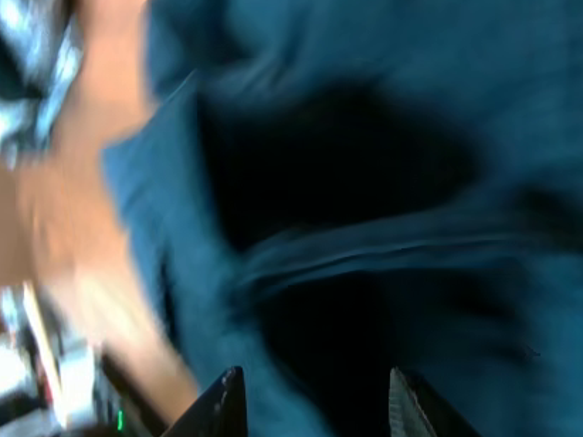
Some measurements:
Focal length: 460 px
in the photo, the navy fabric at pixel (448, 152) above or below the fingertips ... above
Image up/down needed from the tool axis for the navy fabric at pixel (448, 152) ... up
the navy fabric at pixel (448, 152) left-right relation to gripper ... right
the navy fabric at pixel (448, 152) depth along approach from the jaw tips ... 8.2 centimeters
